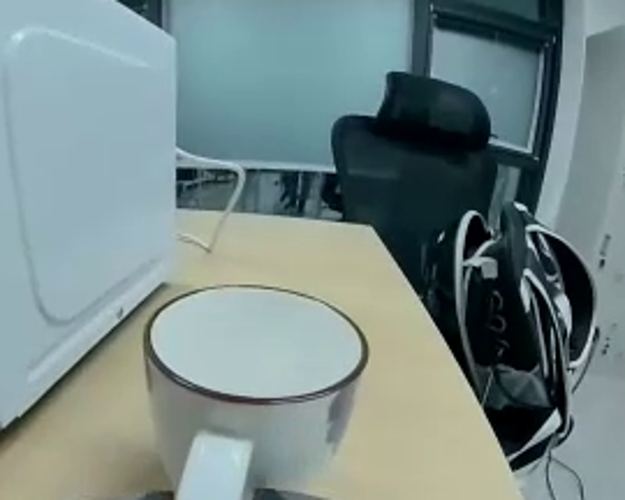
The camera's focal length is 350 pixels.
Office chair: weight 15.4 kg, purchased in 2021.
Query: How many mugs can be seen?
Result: Just one.
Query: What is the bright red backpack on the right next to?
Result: The bag is black and white, not red; it's by the desk and chair.
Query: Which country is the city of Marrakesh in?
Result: Marrakesh is in Morocco.
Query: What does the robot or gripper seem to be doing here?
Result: It seems to be holding or moving a mug by its handle over a desk.
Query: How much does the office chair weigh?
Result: 15.4 kg
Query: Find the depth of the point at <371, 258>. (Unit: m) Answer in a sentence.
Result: From where the picture was taken, the point at <371, 258> is about 0.538 m away.
